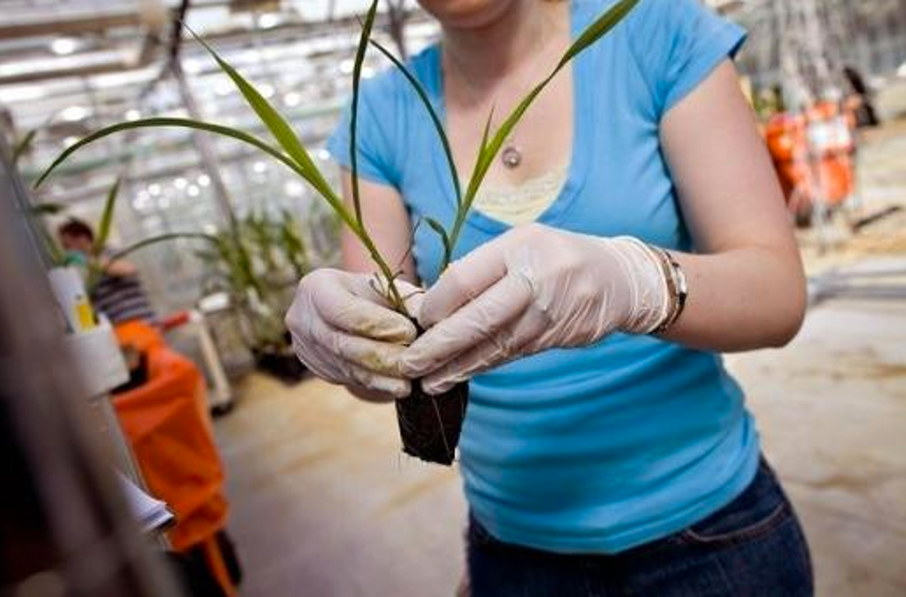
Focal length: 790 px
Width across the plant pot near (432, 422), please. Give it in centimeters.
5 centimeters
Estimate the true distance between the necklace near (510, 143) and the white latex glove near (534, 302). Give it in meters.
0.19 meters
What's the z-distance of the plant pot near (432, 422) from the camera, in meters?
0.51 meters
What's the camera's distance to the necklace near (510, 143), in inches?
24 inches
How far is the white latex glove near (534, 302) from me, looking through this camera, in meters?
0.47 meters
